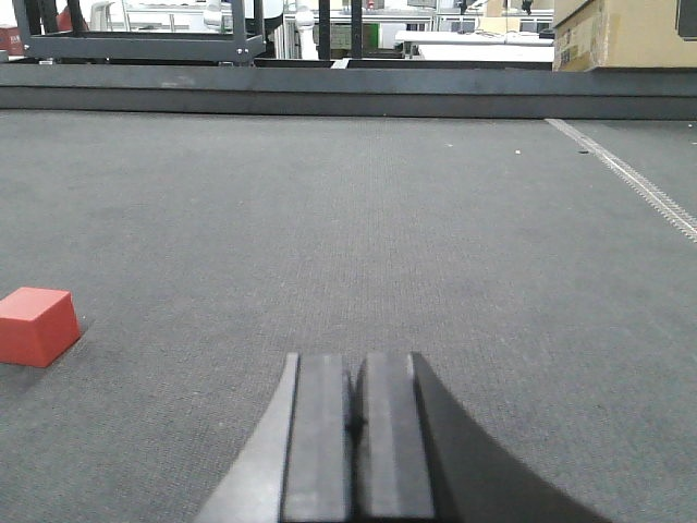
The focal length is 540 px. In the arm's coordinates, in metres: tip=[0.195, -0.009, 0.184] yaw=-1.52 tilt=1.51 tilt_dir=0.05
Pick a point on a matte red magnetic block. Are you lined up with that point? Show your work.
Matte red magnetic block: pixel (39, 327)
Going straight down, the gripper lands at: (348, 377)
Gap right in the picture ≈ -0.187 m
Gap up in the picture ≈ 0.181 m
Picture right, in the arm's axes = (cos(yaw), sin(yaw)) = (cos(-1.52), sin(-1.52)) = (0.051, -0.999)
Picture up, in the arm's axes = (-sin(yaw), cos(yaw)) = (0.999, 0.051)
Move = gap right × picture right + gap up × picture up = -0.187 × (0.051, -0.999) + 0.181 × (0.999, 0.051) = (0.171, 0.196) m
Target = tip + move = (0.195, -0.009) + (0.171, 0.196) = (0.366, 0.187) m
Distance to move = √(0.171² + 0.196²) = 0.260 m
Lined up (within 0.02 m)? 0.260 ≥ 0.02, so no
